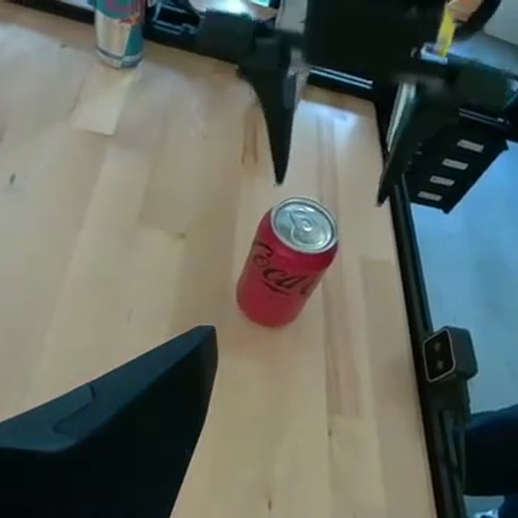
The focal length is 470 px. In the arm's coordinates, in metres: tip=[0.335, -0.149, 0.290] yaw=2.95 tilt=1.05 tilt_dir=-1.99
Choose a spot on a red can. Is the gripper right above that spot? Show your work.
Red can: pixel (294, 249)
Where the gripper would land: below the image
Offset right in the image ≈ 0.029 m
Offset up in the image ≈ 0.167 m
Image right, in the arm's axes = (cos(yaw), sin(yaw)) = (cos(2.95), sin(2.95)) = (-0.982, 0.190)
Image up, in the arm's axes = (-sin(yaw), cos(yaw)) = (-0.190, -0.982)
Move = offset right × image right + offset up × image up = 0.029 × (-0.982, 0.190) + 0.167 × (-0.190, -0.982) = (-0.060, -0.158) m
New position = tip + move = (0.335, -0.149) + (-0.060, -0.158) = (0.275, -0.307) m
Length of the move = √((-0.060)² + (-0.158)²) = 0.169 m
Lined up (within 0.02 m)? 0.169 ≥ 0.02, so no
